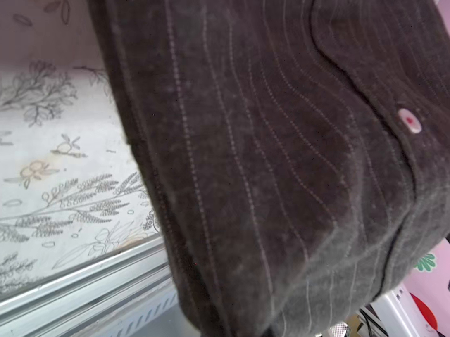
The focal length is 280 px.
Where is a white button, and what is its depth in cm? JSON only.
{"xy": [411, 121], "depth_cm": 12.7}
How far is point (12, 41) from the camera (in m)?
0.092
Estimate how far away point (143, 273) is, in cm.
23.4
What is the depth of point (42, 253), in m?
0.147
